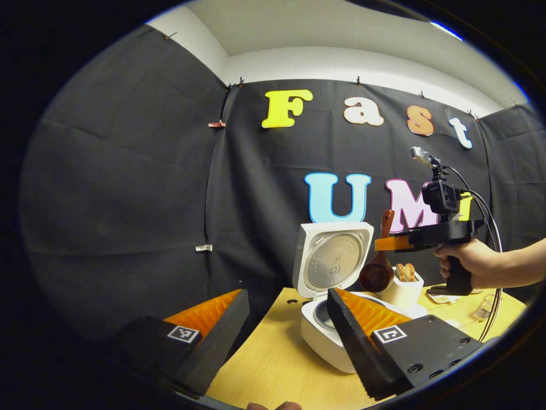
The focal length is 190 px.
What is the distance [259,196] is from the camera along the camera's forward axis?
3.002ft

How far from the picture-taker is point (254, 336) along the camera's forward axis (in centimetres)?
43.4

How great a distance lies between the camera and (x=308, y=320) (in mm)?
355

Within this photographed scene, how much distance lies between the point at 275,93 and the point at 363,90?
0.556 m

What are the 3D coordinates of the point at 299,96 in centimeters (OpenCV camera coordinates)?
(14.5, -73.2, 89.5)

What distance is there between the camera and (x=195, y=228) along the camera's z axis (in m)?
0.822

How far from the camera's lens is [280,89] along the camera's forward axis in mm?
924

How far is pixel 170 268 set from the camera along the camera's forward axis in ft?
2.118

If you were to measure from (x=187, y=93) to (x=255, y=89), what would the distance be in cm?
49.0

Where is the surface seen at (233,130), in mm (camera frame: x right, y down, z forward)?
(-235, -488, 961)

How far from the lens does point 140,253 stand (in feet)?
1.678

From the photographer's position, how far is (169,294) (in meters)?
0.601

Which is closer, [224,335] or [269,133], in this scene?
[224,335]

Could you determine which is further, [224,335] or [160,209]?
[160,209]

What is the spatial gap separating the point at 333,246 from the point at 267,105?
37.75 inches

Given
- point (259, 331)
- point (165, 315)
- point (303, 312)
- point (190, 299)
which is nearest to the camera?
point (303, 312)

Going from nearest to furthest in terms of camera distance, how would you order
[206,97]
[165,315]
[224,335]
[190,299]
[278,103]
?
[224,335], [165,315], [190,299], [206,97], [278,103]

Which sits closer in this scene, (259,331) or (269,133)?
(259,331)

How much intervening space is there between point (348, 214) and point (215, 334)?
847mm

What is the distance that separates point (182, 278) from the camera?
695 millimetres

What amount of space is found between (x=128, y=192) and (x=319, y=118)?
0.968m

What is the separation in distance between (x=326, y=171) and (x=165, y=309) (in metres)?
1.047

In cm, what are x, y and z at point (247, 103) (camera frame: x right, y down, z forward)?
(-17.1, -71.6, 96.3)
